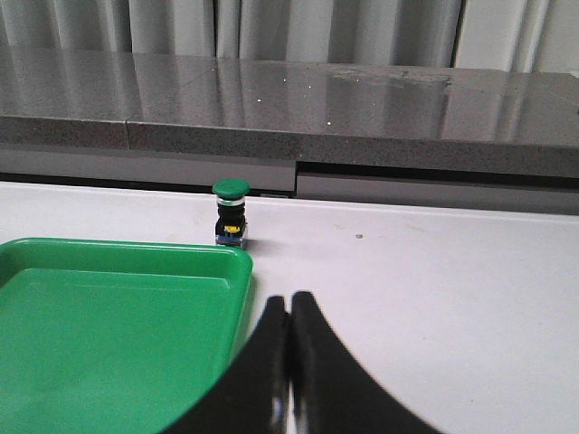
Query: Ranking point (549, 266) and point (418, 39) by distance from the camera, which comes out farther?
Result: Point (418, 39)
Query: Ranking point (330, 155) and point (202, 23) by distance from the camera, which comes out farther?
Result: Point (202, 23)
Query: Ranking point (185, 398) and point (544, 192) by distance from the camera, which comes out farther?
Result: Point (544, 192)
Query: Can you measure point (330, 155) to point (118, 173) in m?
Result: 0.302 meters
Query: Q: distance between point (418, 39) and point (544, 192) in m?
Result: 0.642 meters
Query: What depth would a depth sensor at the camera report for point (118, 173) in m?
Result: 0.632 meters
